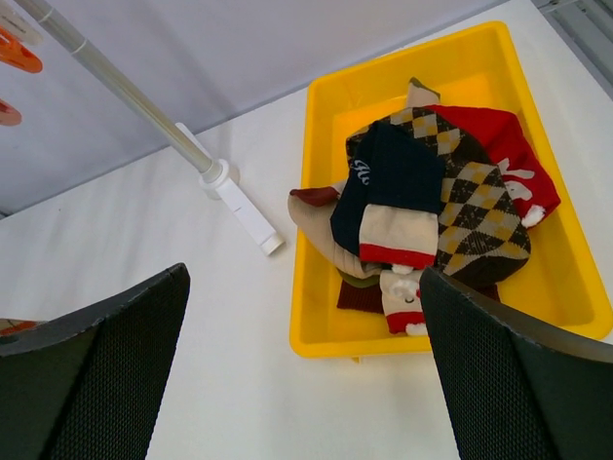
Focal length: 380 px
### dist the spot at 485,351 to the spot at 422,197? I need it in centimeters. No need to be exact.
Approximately 28 cm

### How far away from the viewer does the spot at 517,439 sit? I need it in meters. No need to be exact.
Approximately 0.08 m

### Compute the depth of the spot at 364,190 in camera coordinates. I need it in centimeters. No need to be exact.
Approximately 36 cm

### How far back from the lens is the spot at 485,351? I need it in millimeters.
Approximately 95 mm

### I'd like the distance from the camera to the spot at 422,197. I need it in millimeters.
Approximately 359 mm

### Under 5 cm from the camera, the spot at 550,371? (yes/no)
No

